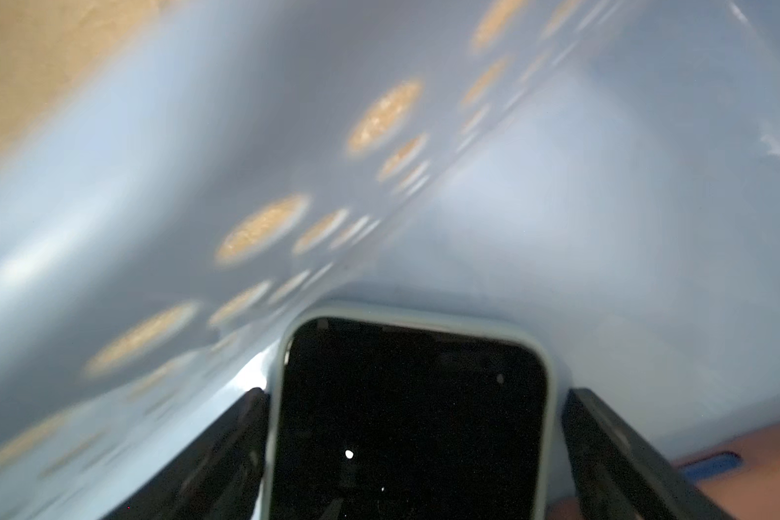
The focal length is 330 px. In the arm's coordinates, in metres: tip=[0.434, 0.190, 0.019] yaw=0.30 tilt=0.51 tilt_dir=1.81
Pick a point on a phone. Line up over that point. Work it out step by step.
Phone: pixel (411, 422)
Going straight down, the gripper lands at: (422, 411)
Error right in the picture ≈ -0.003 m
Error up in the picture ≈ 0.001 m
Picture right, in the arm's axes = (cos(yaw), sin(yaw)) = (cos(0.30), sin(0.30)) = (0.955, 0.296)
Picture up, in the arm's axes = (-sin(yaw), cos(yaw)) = (-0.296, 0.955)
Move = error right × picture right + error up × picture up = -0.003 × (0.955, 0.296) + 0.001 × (-0.296, 0.955) = (-0.003, 0.000) m
Target = tip + move = (0.434, 0.190) + (-0.003, 0.000) = (0.431, 0.190) m
Length of the move = √((-0.003)² + 0.000²) = 0.003 m
Lined up to begin with (within 0.02 m)? 0.003 < 0.02, so yes
